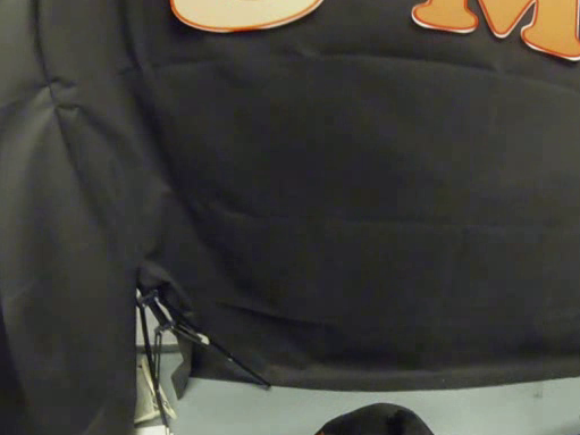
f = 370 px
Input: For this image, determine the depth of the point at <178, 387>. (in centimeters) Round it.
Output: Somewhere near 93 cm.
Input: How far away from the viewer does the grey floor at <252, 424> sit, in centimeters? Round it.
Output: Depth: 85 cm.
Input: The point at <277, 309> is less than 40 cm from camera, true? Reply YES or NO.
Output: NO
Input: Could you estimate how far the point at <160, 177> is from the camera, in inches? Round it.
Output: Looks like 29 in.
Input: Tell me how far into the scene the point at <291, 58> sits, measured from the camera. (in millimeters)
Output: The point at <291, 58> sits about 580 mm away.
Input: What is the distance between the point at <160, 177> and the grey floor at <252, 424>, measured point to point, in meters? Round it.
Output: Estimated: 0.76 m.
